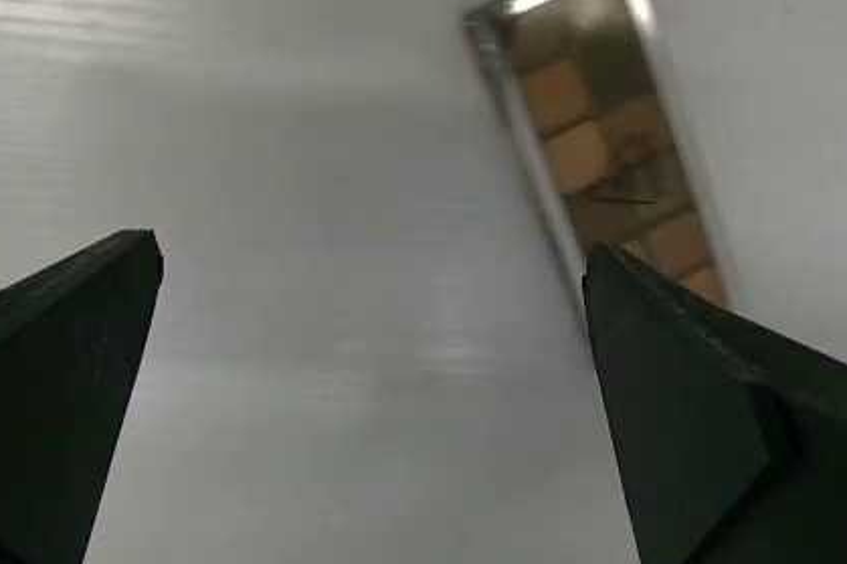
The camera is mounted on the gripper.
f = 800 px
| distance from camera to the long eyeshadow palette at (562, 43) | 23.4 centimeters |
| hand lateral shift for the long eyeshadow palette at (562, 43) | Right 5.4 centimeters |
